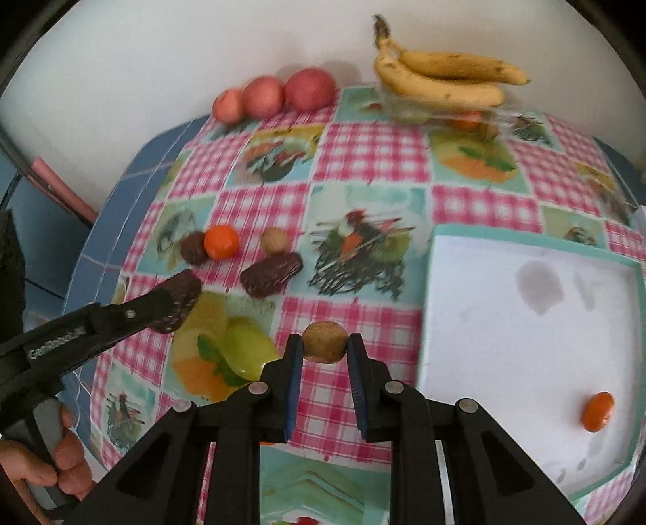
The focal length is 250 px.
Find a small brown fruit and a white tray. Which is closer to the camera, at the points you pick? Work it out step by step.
Small brown fruit: at (324, 338), depth ~ 11.8 cm
White tray: at (532, 323), depth ~ 14.4 cm
Compare the depths: 11.8 < 14.4
Closer to the camera: small brown fruit
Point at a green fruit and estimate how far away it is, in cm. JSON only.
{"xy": [245, 349], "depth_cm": 16.5}
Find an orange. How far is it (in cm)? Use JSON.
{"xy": [221, 238], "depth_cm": 22.0}
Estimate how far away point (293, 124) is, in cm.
31.1
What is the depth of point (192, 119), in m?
0.442
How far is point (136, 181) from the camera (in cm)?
40.1
